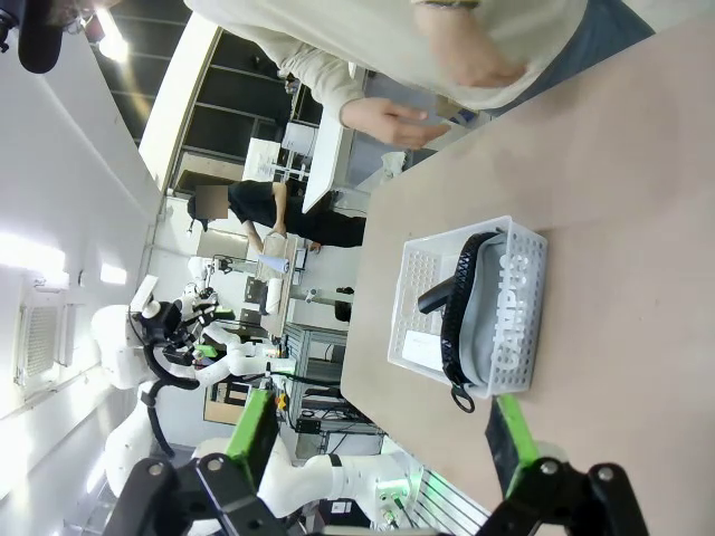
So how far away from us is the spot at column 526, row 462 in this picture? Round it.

approx. 9cm

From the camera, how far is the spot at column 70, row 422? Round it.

approx. 369cm

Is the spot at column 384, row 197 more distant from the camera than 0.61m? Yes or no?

yes

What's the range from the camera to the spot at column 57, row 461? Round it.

approx. 328cm

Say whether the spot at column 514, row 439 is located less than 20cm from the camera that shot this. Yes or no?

yes

